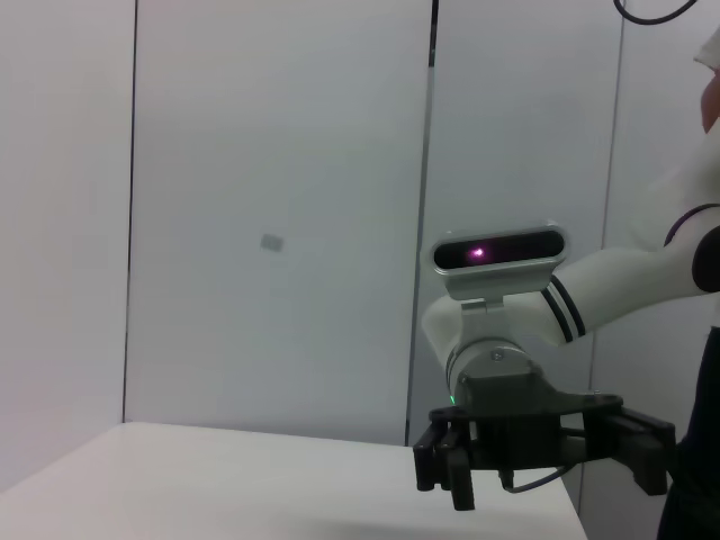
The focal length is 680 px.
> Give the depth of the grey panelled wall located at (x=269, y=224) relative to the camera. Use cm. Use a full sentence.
From where the picture was taken, the grey panelled wall located at (x=269, y=224) is about 89.0 cm away.
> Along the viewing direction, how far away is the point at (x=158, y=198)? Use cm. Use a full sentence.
The camera is separated from the point at (x=158, y=198) by 88.4 cm.
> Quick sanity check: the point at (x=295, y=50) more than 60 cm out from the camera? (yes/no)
yes
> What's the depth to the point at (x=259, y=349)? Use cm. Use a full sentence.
Relative to the camera, the point at (x=259, y=349) sits at a depth of 90.1 cm.
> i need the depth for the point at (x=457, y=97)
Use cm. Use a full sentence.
The point at (x=457, y=97) sits 87.5 cm from the camera.
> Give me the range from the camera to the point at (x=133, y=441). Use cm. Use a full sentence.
Along the camera's viewing axis, the point at (x=133, y=441) is 83.6 cm out.
